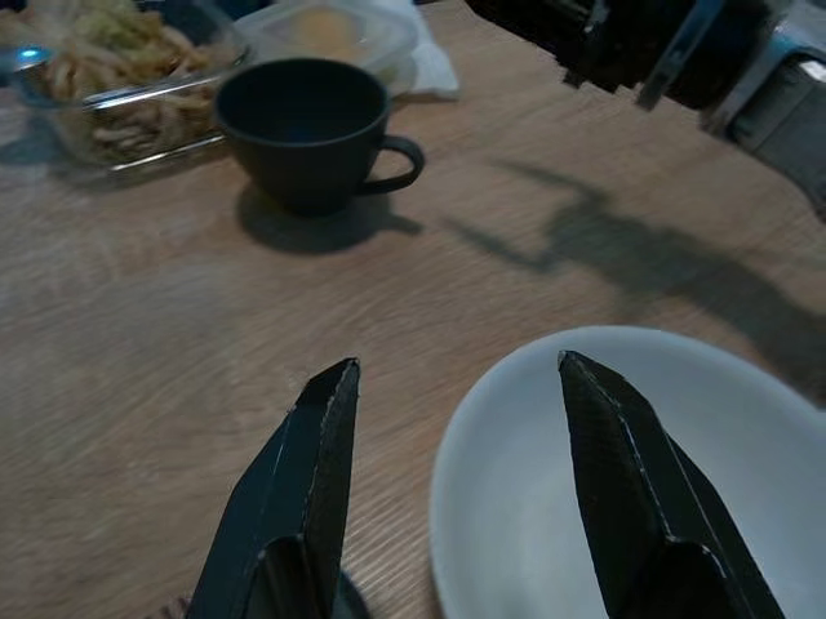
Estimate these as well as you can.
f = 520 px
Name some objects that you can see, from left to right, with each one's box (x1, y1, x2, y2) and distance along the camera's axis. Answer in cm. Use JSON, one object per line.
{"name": "noodles", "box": [0, 0, 222, 162], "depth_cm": 33.9}
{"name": "glass food container", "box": [13, 0, 249, 170], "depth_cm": 33.3}
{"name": "clear plastic container", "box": [236, 0, 417, 93], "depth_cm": 41.0}
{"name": "white paper napkin", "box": [359, 0, 459, 99], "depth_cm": 43.7}

